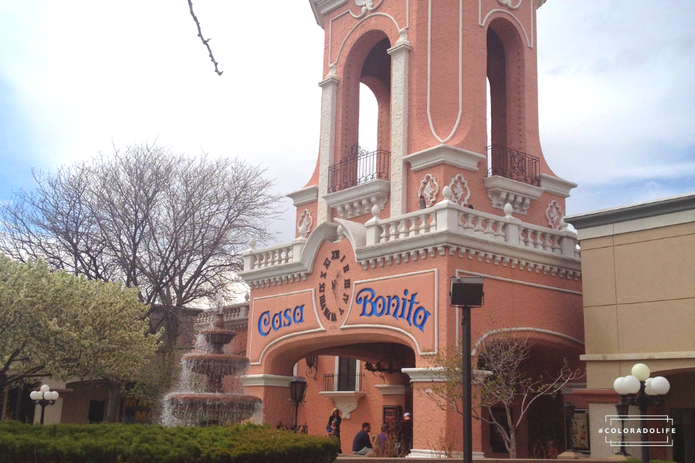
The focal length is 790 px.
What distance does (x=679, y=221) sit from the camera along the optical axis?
52.5ft

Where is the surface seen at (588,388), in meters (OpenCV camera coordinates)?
(5.11, 3.33, 16.64)

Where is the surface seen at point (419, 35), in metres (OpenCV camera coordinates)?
(1.95, -5.28, 21.19)

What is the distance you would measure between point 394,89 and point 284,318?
681 centimetres

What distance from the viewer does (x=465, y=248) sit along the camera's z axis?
1688cm

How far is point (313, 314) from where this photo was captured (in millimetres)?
19562

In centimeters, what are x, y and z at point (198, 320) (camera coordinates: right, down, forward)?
(-600, 358, 3152)

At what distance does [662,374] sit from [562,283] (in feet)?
11.7

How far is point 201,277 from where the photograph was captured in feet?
98.5

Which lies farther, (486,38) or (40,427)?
(486,38)

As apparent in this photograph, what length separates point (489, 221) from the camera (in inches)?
698

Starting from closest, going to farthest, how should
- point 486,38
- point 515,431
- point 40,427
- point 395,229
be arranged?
1. point 40,427
2. point 515,431
3. point 395,229
4. point 486,38

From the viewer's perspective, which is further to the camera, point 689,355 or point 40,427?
point 689,355

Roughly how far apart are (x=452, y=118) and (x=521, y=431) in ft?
27.9

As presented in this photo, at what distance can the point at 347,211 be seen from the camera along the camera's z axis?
22.0 metres

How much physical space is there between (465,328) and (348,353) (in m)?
11.1

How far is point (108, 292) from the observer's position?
2241 cm

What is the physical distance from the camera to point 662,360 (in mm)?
15656

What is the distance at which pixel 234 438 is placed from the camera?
11.1 meters

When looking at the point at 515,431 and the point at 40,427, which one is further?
the point at 515,431

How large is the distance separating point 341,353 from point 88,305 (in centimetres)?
701

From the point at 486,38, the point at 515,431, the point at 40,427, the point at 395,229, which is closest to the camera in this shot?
the point at 40,427

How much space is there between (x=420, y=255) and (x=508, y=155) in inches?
247
